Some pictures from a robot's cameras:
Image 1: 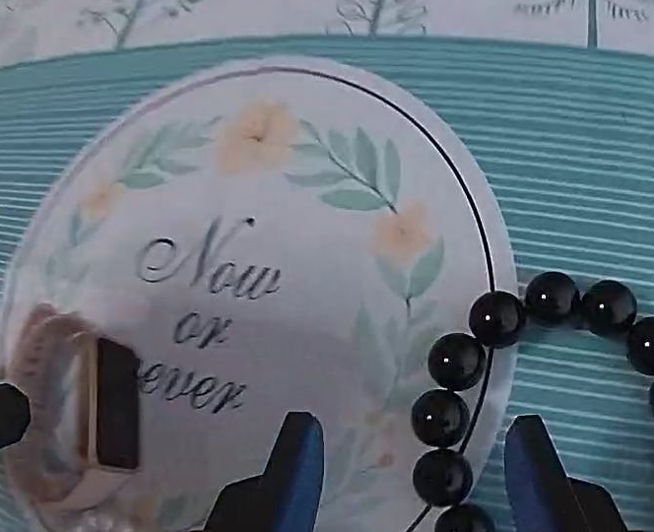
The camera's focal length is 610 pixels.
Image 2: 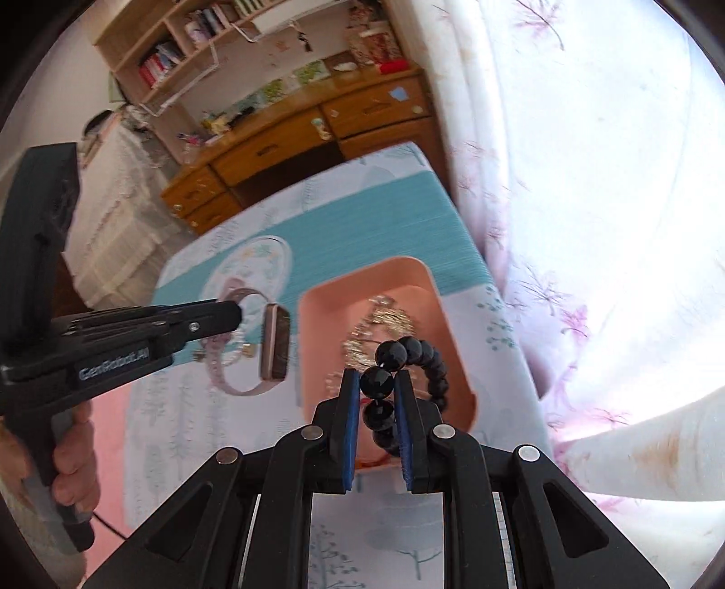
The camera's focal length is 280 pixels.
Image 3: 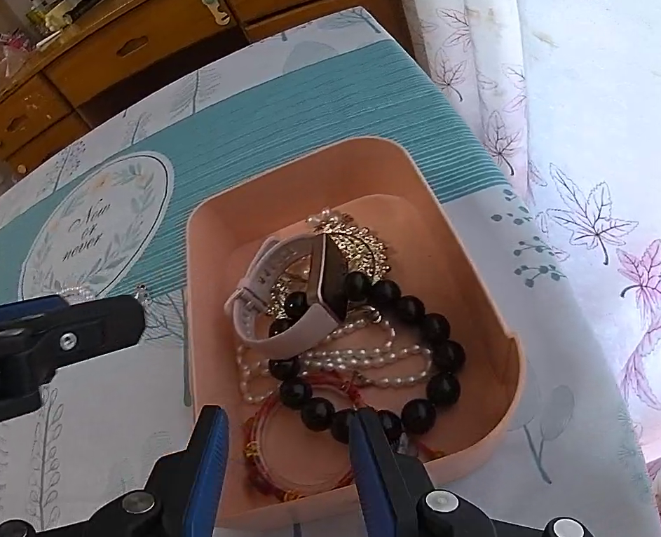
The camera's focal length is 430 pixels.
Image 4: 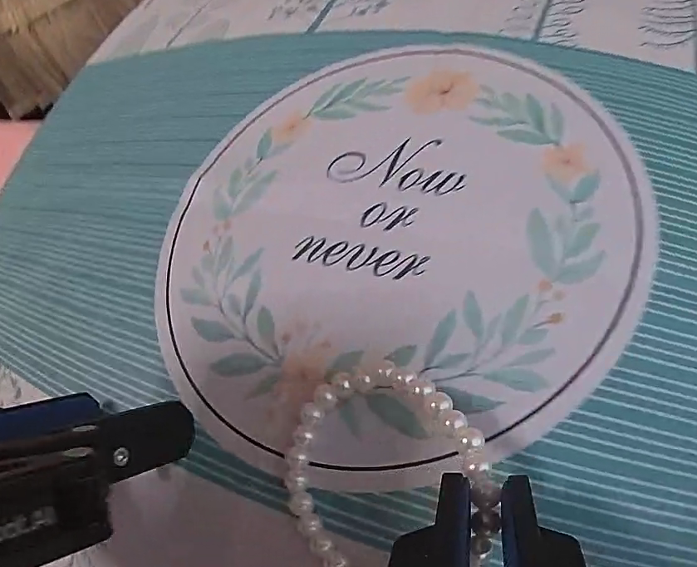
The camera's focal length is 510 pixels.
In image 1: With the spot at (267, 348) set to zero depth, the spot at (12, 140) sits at 0.087 m.
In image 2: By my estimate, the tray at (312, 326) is 0.270 m from the camera.
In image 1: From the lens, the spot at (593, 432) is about 0.144 m away.
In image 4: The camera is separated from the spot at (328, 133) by 0.225 m.
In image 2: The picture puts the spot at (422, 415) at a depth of 0.092 m.
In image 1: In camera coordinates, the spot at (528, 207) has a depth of 0.173 m.
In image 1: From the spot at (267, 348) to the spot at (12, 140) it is 0.189 m.
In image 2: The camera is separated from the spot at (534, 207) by 0.278 m.
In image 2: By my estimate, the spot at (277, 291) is 0.367 m from the camera.
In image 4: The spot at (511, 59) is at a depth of 0.217 m.
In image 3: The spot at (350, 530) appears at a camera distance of 0.162 m.
